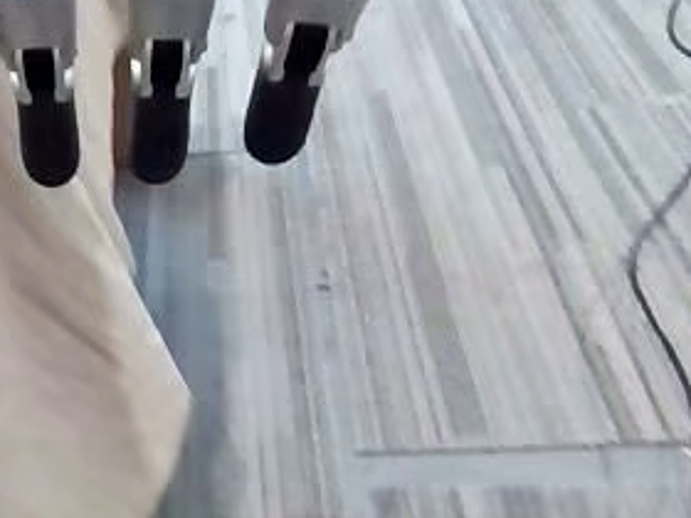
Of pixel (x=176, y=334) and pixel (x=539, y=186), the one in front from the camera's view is pixel (x=176, y=334).
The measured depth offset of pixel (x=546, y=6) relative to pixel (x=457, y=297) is 0.34 m.
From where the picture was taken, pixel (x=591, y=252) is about 0.84 m away.
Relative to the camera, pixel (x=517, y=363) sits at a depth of 0.75 m.
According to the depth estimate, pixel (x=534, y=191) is 0.90 m from the camera.
